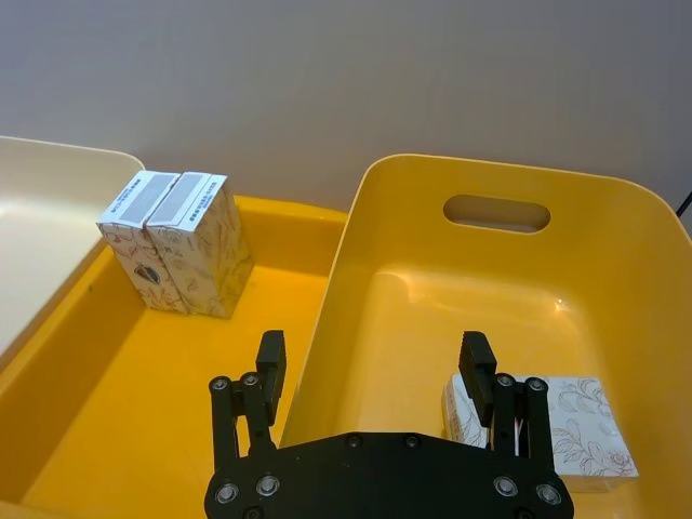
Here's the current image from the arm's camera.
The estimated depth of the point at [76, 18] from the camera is 0.294 metres.
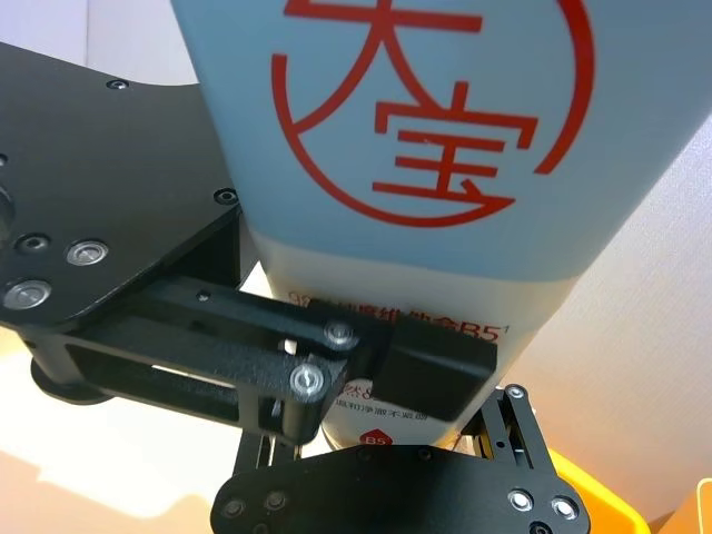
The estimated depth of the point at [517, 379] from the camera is 0.353 metres.
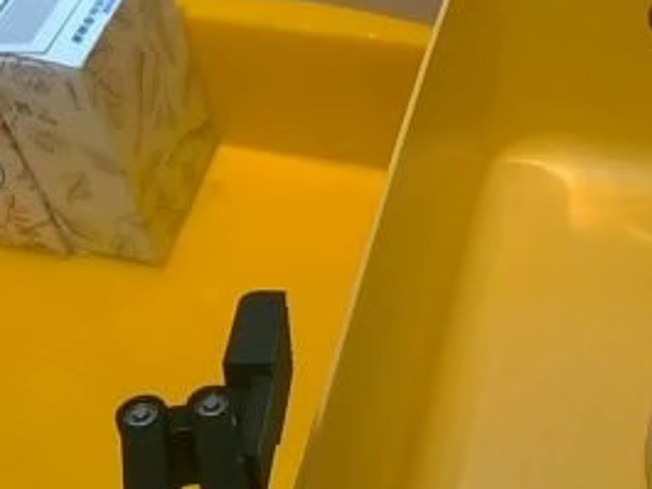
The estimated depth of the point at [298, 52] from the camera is 0.340 metres.
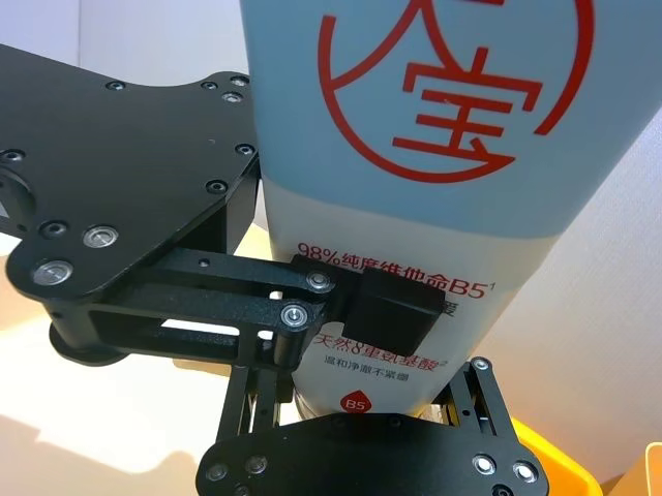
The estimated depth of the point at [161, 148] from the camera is 0.092 metres.
